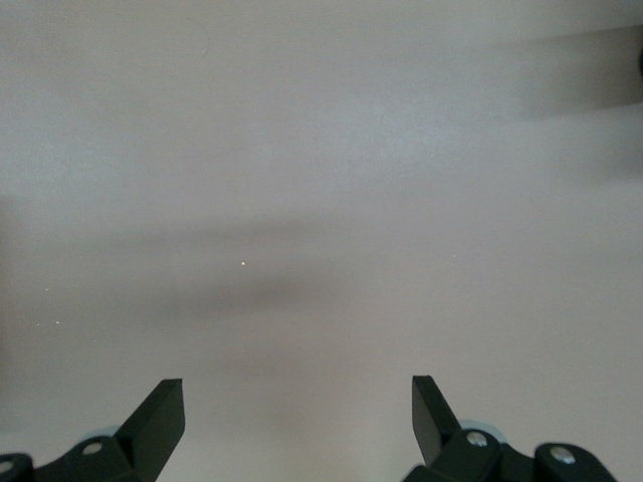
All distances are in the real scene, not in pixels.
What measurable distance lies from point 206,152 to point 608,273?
616 mm

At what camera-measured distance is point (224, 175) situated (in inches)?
22.21

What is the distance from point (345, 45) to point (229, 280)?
37.5cm

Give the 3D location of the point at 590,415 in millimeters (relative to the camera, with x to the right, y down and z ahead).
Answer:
(424, 275, 613)

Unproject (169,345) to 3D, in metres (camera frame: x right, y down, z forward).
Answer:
(-0.246, 0.165, 0.616)

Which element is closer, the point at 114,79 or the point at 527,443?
the point at 114,79

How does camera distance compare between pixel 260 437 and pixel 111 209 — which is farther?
pixel 260 437

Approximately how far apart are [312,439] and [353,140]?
1.582ft

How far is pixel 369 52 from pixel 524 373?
1.749 ft

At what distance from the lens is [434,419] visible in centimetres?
11.8

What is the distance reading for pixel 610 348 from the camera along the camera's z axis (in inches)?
23.28

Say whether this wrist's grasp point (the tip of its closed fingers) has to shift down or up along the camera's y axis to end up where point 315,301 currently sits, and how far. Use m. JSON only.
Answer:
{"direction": "down", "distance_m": 0.031}

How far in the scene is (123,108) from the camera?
55.1 centimetres

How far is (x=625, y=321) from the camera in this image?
1.911 ft

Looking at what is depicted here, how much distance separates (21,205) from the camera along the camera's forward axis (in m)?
0.580

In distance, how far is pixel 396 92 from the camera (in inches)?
21.05

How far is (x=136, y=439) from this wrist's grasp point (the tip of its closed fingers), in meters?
0.067

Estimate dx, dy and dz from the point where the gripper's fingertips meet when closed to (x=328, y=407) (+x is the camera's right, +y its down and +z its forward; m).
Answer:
(0.017, 0.207, 0.463)

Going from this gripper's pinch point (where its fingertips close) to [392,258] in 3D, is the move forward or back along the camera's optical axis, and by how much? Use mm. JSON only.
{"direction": "forward", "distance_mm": 414}

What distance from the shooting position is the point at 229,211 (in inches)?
22.58

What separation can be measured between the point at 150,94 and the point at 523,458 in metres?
0.598

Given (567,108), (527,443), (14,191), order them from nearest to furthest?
(567,108) < (14,191) < (527,443)

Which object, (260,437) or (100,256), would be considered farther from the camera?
(260,437)

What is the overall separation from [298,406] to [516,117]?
0.544 m

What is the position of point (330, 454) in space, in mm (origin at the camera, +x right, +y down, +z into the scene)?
(10, 353, 643)

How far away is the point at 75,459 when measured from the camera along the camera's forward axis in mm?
99

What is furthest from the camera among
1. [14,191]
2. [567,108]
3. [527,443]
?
[527,443]
